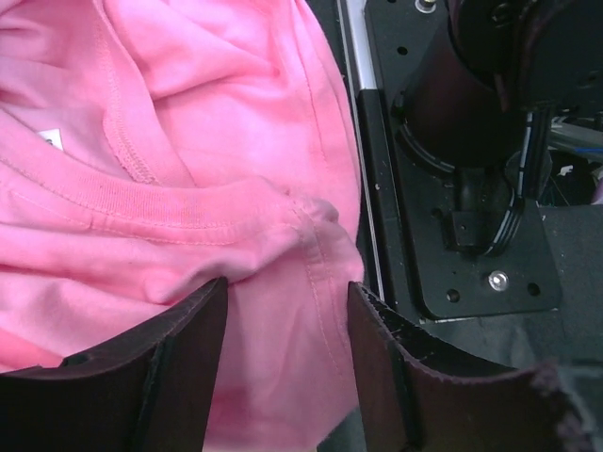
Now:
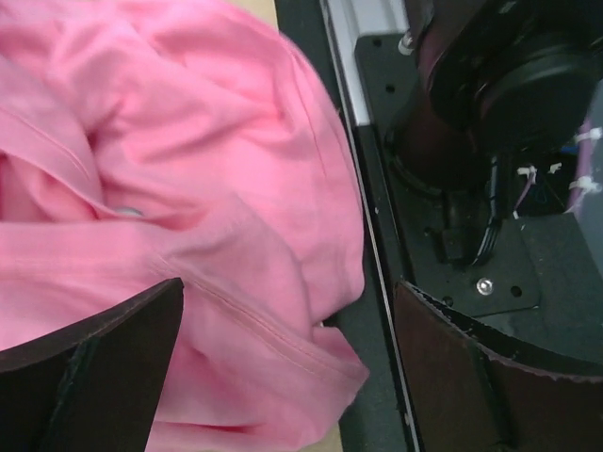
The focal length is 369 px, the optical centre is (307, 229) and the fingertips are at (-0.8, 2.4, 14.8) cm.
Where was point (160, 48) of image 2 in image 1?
out of view
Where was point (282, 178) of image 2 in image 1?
[271, 144]
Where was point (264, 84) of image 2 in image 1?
[258, 33]
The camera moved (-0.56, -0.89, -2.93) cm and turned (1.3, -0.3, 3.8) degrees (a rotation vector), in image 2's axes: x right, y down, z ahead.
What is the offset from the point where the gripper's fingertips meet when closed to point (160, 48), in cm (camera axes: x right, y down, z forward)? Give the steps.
Same point in image 1: out of view, so can't triangulate
Depth by eye ≈ 22.3 cm
Right of the camera ≈ -9.0 cm
Down from the camera ≈ -11.1 cm
From the fingertips = (right, down, depth) − fingertips = (-9.0, -11.1, 22.3) − (-0.8, 2.4, 14.8) = (-8.2, -13.5, 7.5) cm
Between the fingers? no
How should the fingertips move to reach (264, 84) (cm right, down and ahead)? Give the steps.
Same point in image 1: (258, 33)
Lens distortion: small
Corrected for the turn = (258, 33) rotated by (-1.3, 0.3, -3.8) degrees = (248, 47)
Disparity in y = 47 − 84 = -37 px
Pixels from centre = 47 − 229 = -182 px
Depth = (focal length × move down − pixels from centre × move ahead) / disparity = (369 × (-0.89) − (-182) × (-2.93)) / (-37) = (-328.41 − 533.26) / (-37) = -861.67 / (-37) = 23.3 cm
Right of the camera = (x − centre x) × depth / focal length = (264 − 307) × 23.3 / 369 = -2.7 cm
Down from the camera = (y − centre y) × depth / focal length = (84 − 229) × 23.3 / 369 = -9.2 cm
From the fingertips = (right, down, depth) − fingertips = (-2.7, -9.2, 23.3) − (-0.8, 2.4, 14.8) = (-1.9, -11.6, 8.5) cm
Between the fingers? no
